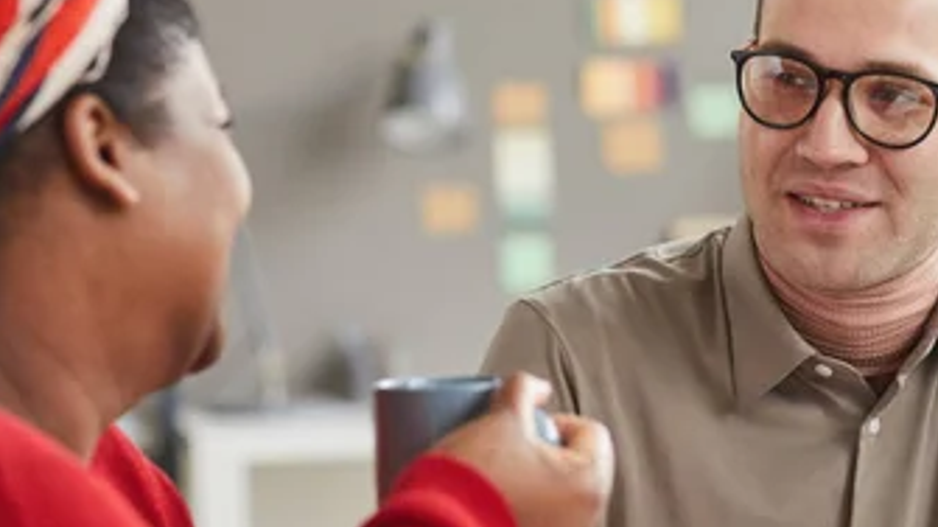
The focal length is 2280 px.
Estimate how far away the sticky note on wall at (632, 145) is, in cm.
501.2
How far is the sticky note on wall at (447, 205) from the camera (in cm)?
494.9
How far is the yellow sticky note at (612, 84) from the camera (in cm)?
498.4
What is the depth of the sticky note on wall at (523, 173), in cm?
497.7
